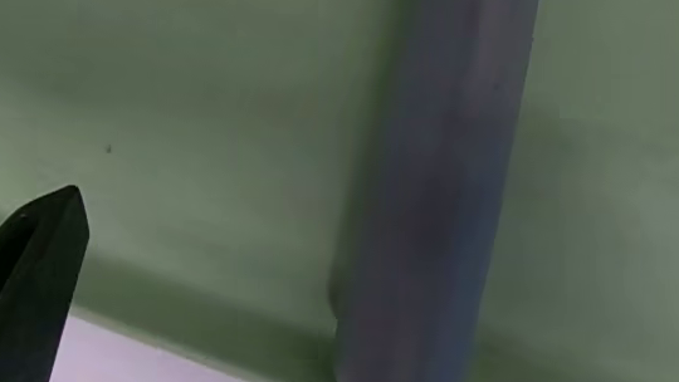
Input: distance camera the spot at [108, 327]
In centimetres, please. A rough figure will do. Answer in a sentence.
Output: The distance from the camera to the spot at [108, 327] is 16cm.
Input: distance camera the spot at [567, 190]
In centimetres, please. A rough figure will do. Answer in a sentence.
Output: The distance from the camera to the spot at [567, 190] is 15cm.
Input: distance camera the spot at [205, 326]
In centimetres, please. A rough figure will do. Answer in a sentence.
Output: The distance from the camera to the spot at [205, 326] is 16cm.
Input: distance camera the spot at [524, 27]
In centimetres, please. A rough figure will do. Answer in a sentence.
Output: The distance from the camera to the spot at [524, 27] is 12cm.
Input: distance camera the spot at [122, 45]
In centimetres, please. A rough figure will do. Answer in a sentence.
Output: The distance from the camera to the spot at [122, 45] is 14cm.
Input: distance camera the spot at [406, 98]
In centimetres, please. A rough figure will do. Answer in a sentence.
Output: The distance from the camera to the spot at [406, 98] is 13cm.
